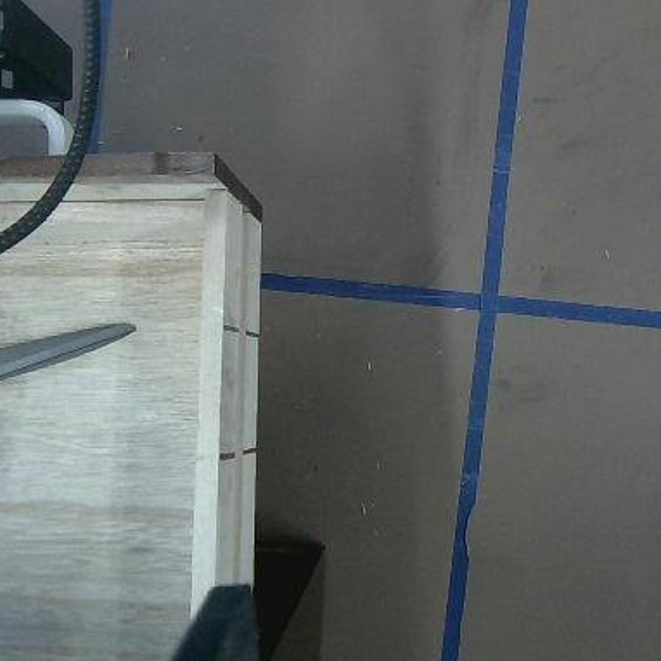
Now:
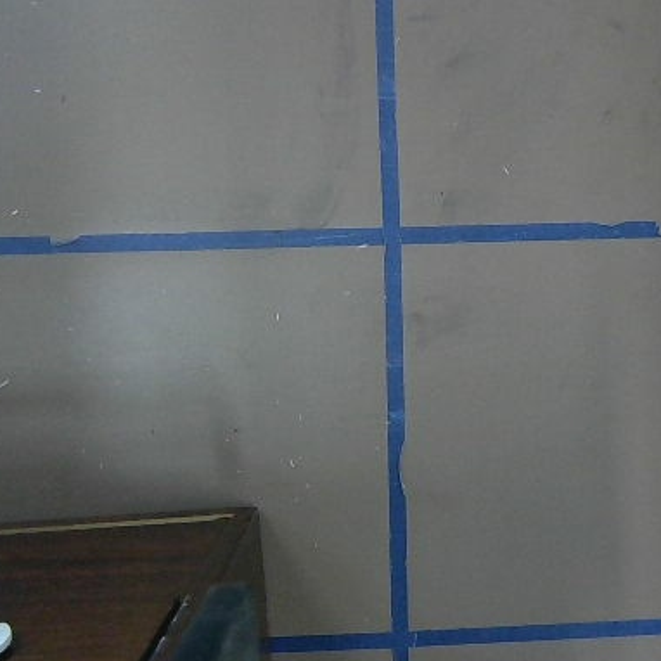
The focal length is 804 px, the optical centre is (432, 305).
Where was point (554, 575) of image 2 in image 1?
[606, 659]
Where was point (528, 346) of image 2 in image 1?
[608, 428]
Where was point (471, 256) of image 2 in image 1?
[563, 333]
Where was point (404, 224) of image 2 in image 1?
[502, 293]
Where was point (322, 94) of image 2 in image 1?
[441, 161]
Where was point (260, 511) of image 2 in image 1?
[328, 551]
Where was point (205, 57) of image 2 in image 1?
[336, 116]
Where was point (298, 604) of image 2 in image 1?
[350, 648]
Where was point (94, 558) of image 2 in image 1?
hidden
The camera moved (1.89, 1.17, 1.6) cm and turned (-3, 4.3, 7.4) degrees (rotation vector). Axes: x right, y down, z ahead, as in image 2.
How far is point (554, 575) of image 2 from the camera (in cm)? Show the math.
Match in image 1: (606, 659)
Lens distortion: small
Without the rotation = (606, 659) rotated by (3, -4.3, -7.4) degrees = (581, 585)
Disparity in x = 581 − 554 = 27 px
Pixels from centre = 581 − 432 = 149 px
Depth = (focal length × move right − pixels from centre × move ahead) / disparity = (804 × 1.89 − 149 × 1.6) / 27 = (1519.56 − 238.4) / 27 = 1281.16 / 27 = 47.5 cm
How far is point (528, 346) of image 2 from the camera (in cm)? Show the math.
Match in image 1: (608, 428)
Lens distortion: small
Without the rotation = (608, 428) rotated by (3, -4.3, -7.4) degrees = (556, 365)
Disparity in x = 556 − 528 = 28 px
Pixels from centre = 556 − 432 = 124 px
Depth = (focal length × move right − pixels from centre × move ahead) / disparity = (804 × 1.89 − 124 × 1.6) / 28 = (1519.56 − 198.4) / 28 = 1321.16 / 28 = 47.2 cm
